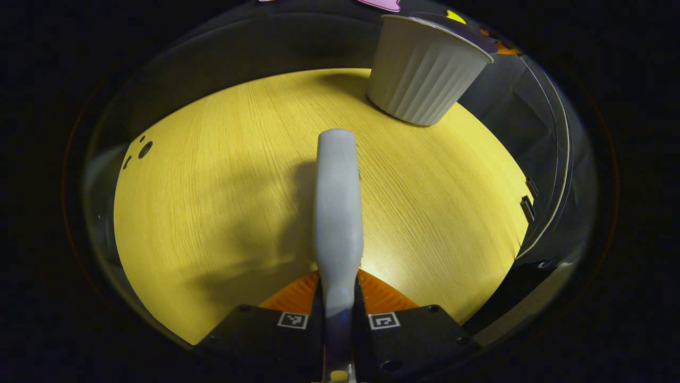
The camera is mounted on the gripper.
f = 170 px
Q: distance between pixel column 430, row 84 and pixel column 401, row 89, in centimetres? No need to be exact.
5 cm.
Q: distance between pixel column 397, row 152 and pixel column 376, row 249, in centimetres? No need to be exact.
16 cm.
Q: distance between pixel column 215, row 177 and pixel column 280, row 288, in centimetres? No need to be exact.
17 cm.
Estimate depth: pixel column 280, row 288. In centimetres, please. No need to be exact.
14 cm.
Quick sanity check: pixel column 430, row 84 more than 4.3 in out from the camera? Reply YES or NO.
YES.
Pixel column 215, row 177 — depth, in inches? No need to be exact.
7 in.
